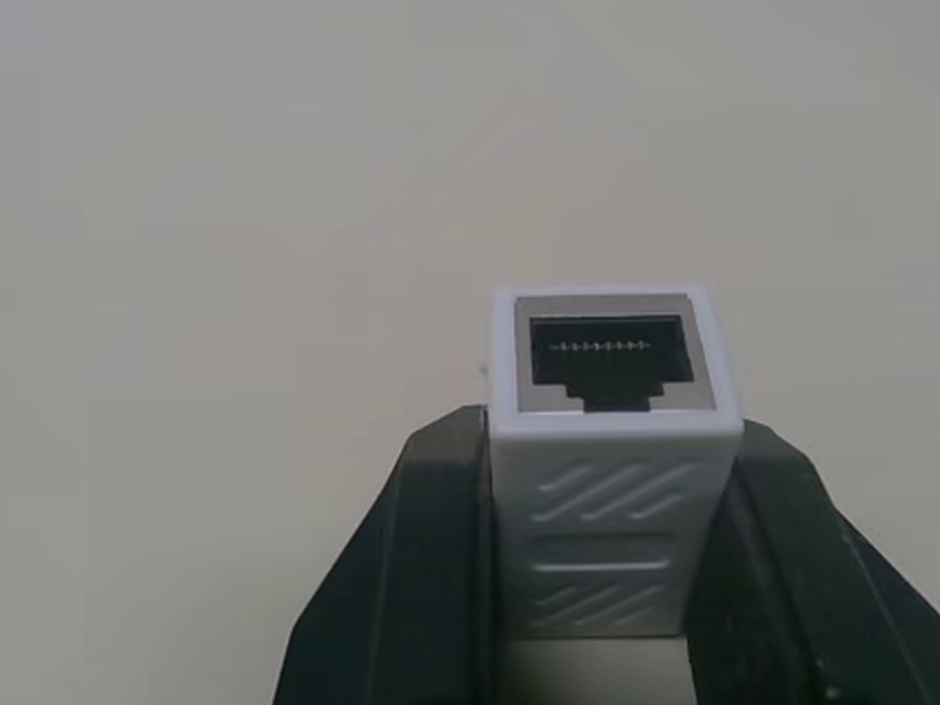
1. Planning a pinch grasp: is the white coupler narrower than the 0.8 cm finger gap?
No
